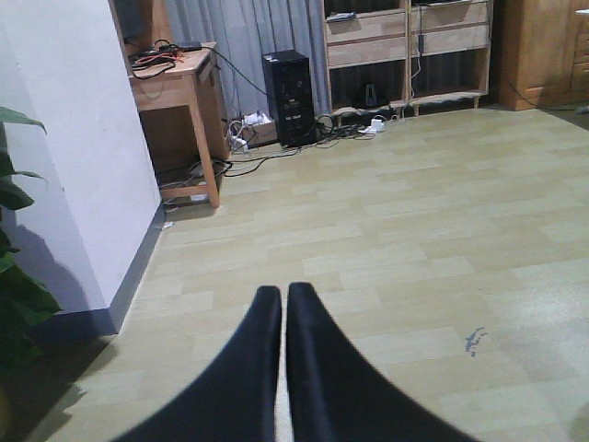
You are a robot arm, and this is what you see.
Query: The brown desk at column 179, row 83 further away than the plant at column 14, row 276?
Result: yes
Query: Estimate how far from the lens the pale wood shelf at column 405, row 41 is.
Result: approximately 3.23 meters
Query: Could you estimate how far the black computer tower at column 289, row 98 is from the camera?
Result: approximately 3.04 meters
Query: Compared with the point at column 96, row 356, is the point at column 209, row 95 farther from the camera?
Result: yes
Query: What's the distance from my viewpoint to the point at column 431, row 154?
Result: approximately 2.75 meters
